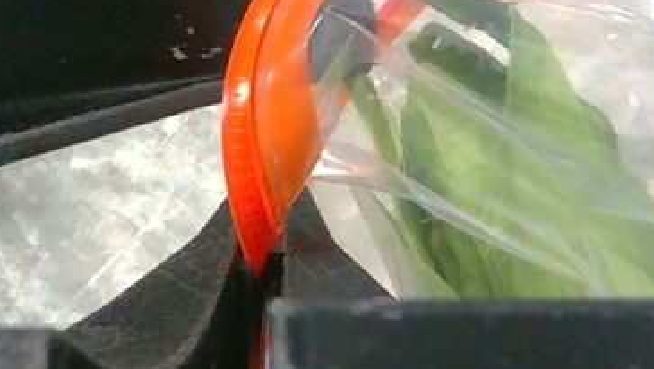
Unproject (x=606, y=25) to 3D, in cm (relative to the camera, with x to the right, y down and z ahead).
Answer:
(9.7, -5.5, 26.9)

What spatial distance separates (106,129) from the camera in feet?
0.363

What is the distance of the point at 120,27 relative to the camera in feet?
0.351

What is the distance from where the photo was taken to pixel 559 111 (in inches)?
9.94

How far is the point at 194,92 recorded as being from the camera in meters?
0.113

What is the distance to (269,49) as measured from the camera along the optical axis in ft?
0.364

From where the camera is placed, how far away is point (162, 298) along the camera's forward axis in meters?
0.090

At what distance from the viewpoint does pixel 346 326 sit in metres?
0.035

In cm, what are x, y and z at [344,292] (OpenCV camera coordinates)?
(0.2, 1.2, 9.0)

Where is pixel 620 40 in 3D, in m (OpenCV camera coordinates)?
(0.101, -0.050, 0.266)

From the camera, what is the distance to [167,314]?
0.085 meters

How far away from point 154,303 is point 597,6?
9.01 inches

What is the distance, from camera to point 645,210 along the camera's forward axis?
25.0 cm

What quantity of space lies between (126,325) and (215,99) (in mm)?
45
